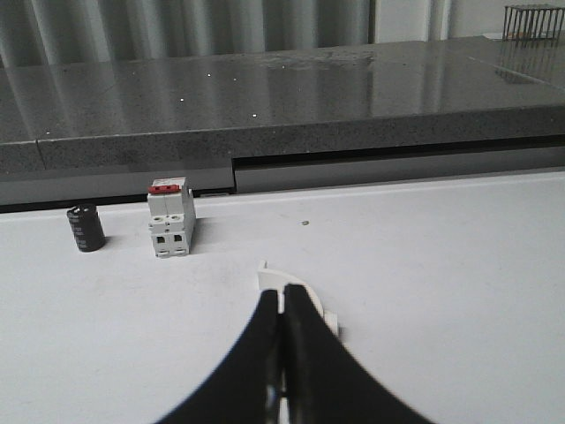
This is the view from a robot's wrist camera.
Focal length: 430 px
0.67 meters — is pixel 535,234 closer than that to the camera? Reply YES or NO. YES.
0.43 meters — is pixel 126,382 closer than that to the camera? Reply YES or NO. YES.
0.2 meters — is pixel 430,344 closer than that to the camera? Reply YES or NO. NO.
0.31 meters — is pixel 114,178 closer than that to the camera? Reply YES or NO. NO.
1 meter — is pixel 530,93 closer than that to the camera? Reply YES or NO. YES.
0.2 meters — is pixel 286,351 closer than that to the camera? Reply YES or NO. YES.
